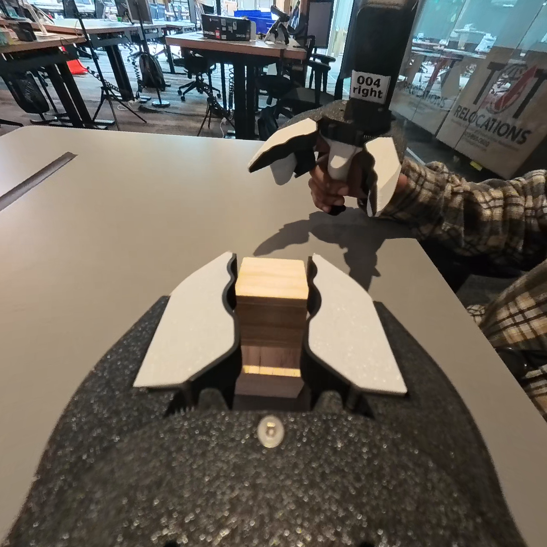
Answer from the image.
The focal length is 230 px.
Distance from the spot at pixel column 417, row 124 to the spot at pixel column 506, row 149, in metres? about 1.38 metres
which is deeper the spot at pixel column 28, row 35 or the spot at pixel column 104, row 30 the spot at pixel column 104, row 30
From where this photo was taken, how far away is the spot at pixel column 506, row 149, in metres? about 1.92 metres
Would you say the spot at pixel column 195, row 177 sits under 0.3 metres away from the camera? no
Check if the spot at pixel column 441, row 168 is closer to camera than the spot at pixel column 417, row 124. yes
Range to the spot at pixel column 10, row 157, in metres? about 0.41 metres
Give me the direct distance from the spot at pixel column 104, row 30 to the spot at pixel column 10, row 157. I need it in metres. about 3.07 metres
